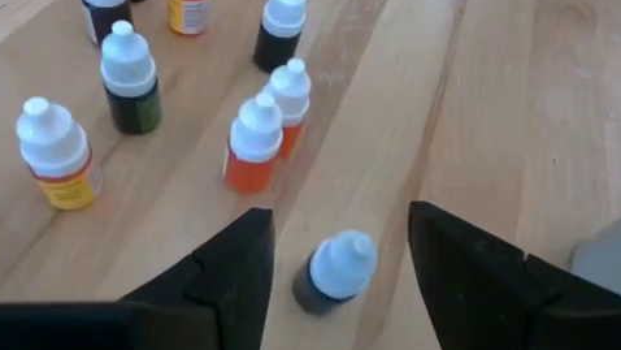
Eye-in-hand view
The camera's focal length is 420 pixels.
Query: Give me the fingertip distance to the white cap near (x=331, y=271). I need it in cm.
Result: 2.0
